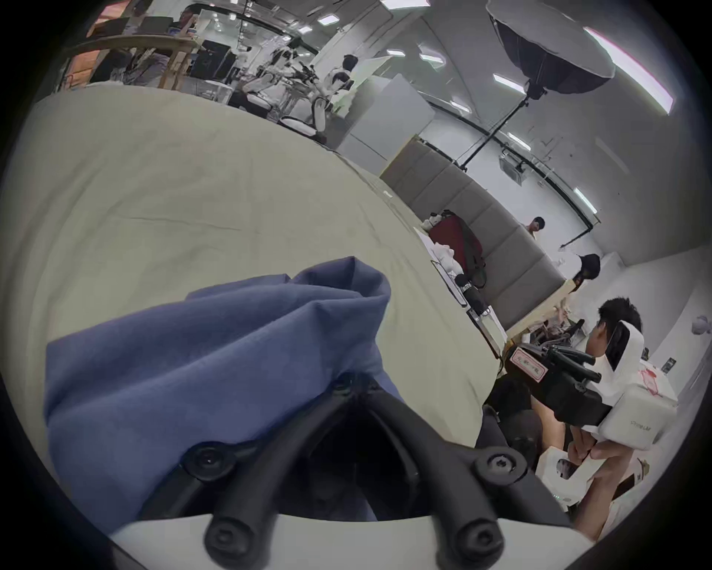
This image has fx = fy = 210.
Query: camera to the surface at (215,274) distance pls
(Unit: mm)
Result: Estimated at 144mm.
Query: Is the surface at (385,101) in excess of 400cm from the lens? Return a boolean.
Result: false
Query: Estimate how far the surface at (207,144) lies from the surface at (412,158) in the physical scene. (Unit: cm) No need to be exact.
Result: About 110cm apart.
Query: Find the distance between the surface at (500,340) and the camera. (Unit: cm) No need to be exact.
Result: Around 61cm.
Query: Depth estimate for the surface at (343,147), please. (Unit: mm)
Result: Depth: 2699mm.
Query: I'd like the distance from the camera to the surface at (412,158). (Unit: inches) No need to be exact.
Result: Its depth is about 41in.
